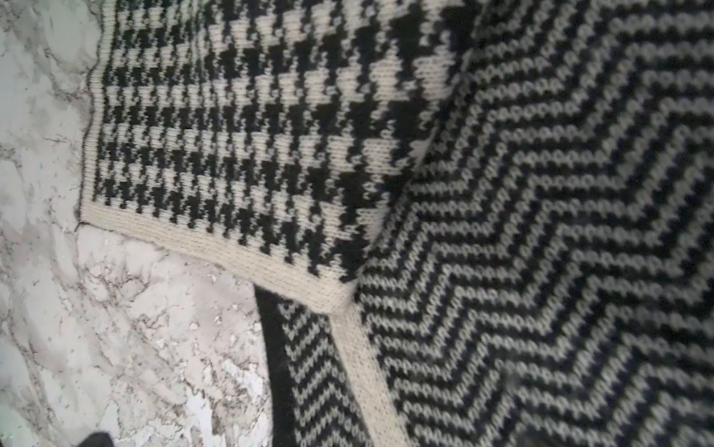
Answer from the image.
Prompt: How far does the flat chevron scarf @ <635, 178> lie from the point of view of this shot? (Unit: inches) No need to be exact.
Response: The camera is 6 inches from the flat chevron scarf @ <635, 178>.

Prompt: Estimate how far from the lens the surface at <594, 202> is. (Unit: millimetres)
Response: 148 millimetres, roughly.

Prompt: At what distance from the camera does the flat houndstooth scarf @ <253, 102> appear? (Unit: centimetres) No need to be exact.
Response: The depth is 20 centimetres.

